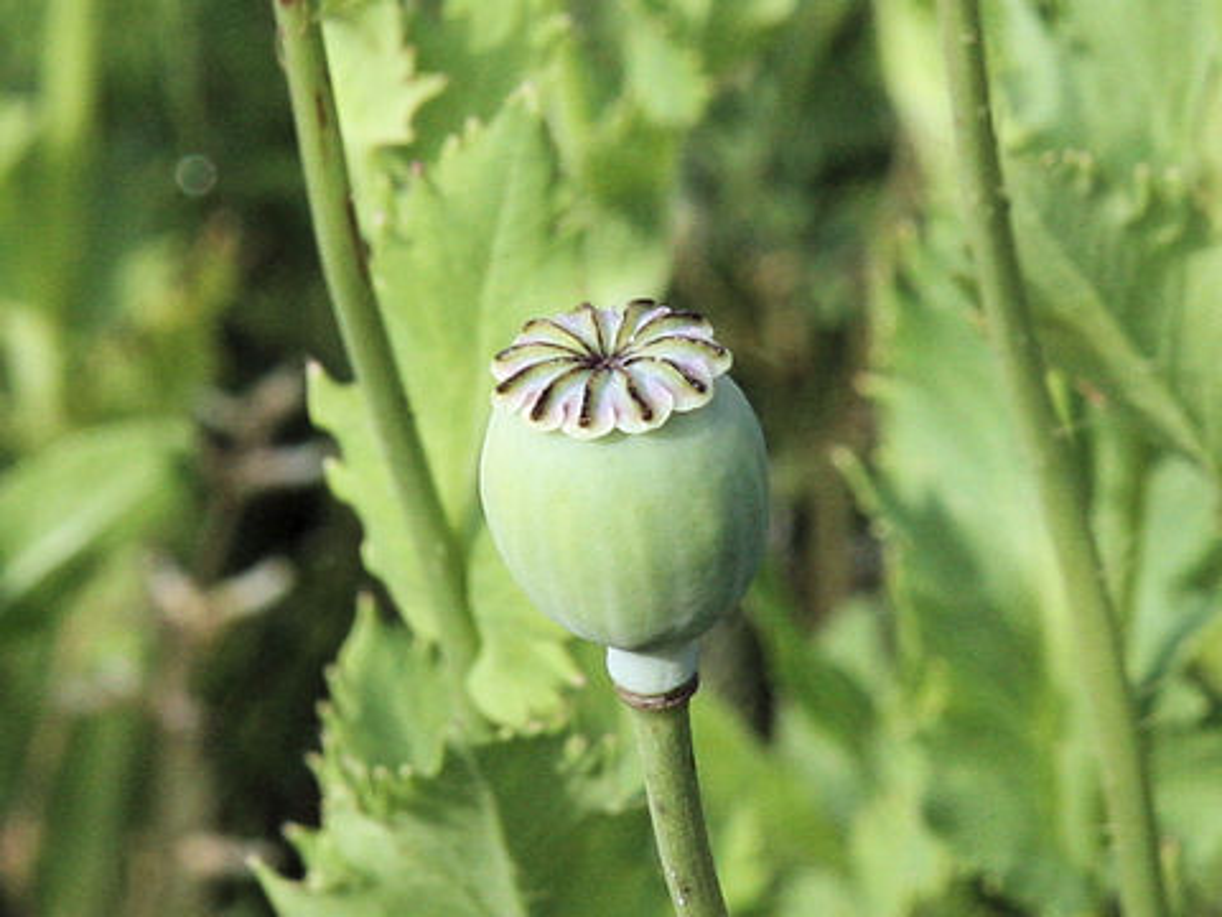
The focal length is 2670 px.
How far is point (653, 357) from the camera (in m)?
0.325
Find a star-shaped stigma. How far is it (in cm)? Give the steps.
Position in the image: (609, 368)
Opposite edges: (497, 380), (729, 355)
Span in the image = sqrt((729 - 497)^2 + (380 - 355)^2) = 233 px
Physical span: about 2.8 cm
Depth = focal length * physical span / span in the image = 2670 * 2.8 / 233 = 32.1 cm
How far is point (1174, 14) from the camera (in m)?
0.518
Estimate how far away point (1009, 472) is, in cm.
61.4
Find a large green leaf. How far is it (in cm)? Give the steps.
Position in the image: (472, 284)
Opposite edges: (456, 528), (507, 105)
Span in the image = sqrt((507 - 456)^2 + (528 - 105)^2) = 426 px
Physical span: about 7.2 cm
Depth = focal length * physical span / span in the image = 2670 * 7.2 / 426 = 45.1 cm
